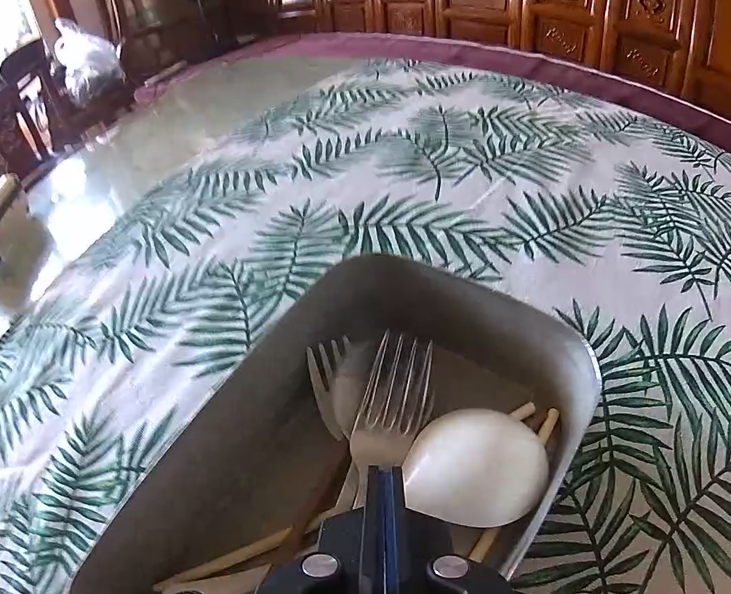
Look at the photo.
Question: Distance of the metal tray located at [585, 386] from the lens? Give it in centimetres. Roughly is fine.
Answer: 14 cm.

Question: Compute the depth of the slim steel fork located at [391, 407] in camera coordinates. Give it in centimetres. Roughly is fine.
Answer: 18 cm.

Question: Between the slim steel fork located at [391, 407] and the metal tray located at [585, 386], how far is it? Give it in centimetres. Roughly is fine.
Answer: 8 cm.

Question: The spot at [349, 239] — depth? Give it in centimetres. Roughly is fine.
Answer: 29 cm.

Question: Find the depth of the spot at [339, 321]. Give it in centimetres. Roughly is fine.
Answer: 19 cm.

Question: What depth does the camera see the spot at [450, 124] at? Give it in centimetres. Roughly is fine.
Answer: 39 cm.

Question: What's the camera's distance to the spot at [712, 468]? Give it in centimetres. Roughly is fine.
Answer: 15 cm.

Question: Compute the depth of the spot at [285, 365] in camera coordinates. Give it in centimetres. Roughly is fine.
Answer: 18 cm.

